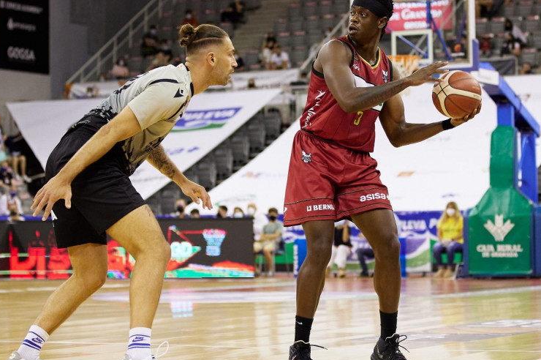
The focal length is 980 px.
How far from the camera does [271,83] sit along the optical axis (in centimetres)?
2482

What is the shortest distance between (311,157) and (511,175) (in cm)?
1211

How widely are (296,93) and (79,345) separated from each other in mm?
17798

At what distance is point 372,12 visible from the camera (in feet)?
16.6

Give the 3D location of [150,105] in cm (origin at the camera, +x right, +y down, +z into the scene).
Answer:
(-53, -33, 436)

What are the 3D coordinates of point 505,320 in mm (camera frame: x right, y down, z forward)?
(1927, 1148, 8041)

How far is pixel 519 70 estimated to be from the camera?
23.6 meters

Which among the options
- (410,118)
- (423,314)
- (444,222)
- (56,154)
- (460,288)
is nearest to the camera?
(56,154)

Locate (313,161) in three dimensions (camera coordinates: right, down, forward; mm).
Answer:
(222, -97, 5102)

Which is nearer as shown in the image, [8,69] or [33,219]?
[33,219]

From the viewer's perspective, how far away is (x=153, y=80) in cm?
450

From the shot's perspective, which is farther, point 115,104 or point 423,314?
point 423,314

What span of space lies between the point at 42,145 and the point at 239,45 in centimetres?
785

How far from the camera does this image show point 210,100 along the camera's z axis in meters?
23.7

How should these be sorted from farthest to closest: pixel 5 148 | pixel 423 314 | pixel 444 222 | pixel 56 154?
pixel 5 148 → pixel 444 222 → pixel 423 314 → pixel 56 154

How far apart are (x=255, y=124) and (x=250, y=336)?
17735 mm

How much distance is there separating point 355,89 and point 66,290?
1704 mm

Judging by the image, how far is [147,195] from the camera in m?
21.3

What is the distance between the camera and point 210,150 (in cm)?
2218

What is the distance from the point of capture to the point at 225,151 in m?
24.2

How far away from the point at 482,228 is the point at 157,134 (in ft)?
42.3

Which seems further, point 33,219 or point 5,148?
point 5,148

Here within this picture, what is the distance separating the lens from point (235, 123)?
74.2ft
